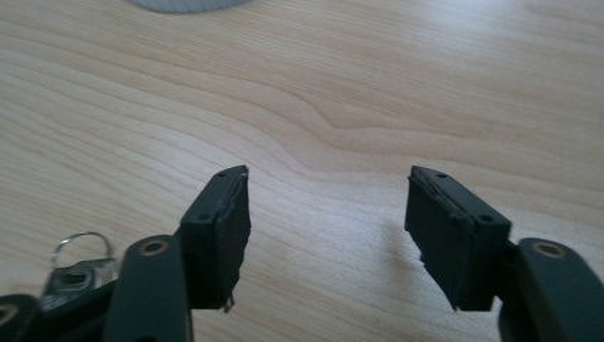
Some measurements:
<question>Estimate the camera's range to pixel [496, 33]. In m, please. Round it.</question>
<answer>0.16 metres</answer>
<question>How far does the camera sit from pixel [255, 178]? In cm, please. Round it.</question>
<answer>14 centimetres</answer>
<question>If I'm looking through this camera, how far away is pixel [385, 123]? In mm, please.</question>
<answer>147 millimetres</answer>
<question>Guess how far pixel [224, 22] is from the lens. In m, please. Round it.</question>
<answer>0.19 metres</answer>
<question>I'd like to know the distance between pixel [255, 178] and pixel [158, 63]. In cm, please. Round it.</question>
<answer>10 centimetres</answer>
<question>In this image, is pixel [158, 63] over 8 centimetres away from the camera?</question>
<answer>yes</answer>
